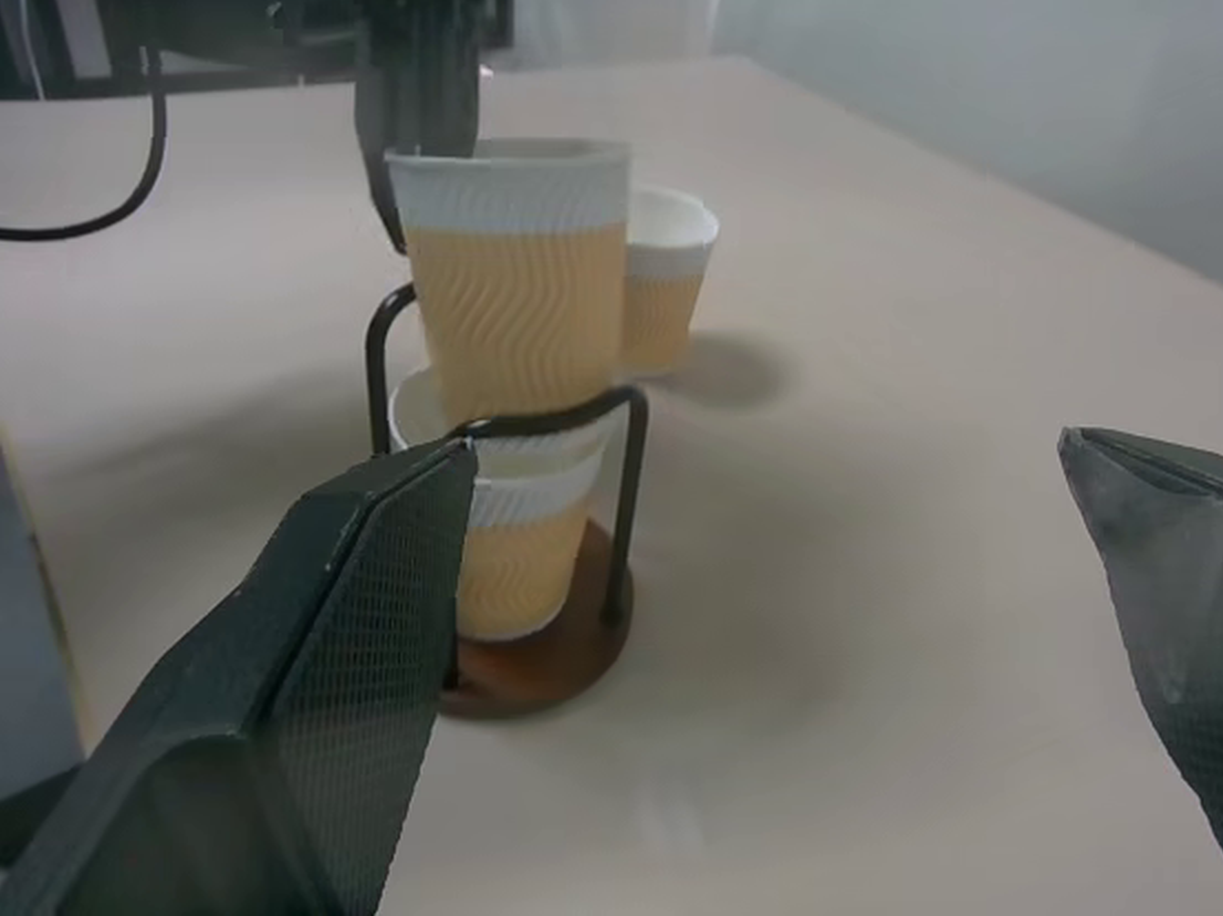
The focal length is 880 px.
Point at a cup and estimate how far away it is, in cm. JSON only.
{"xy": [514, 229], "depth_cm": 22.9}
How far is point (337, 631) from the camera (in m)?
0.066
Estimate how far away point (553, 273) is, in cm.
23.9
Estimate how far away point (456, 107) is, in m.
0.254
